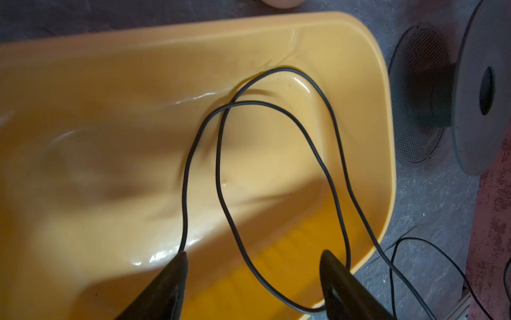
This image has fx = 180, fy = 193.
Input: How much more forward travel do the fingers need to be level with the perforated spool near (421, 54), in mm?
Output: About 234 millimeters.
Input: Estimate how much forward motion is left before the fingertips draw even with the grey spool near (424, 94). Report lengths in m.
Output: About 0.207 meters.
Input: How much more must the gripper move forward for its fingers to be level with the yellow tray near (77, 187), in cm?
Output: About 2.9 centimeters.
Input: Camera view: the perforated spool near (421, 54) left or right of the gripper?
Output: Right.
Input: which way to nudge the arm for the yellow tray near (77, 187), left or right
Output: Left.
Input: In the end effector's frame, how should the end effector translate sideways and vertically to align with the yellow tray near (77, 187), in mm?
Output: Left: 105 millimeters, up: 25 millimeters.
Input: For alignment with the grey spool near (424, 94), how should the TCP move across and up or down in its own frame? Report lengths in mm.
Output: Right: 252 millimeters, up: 50 millimeters.
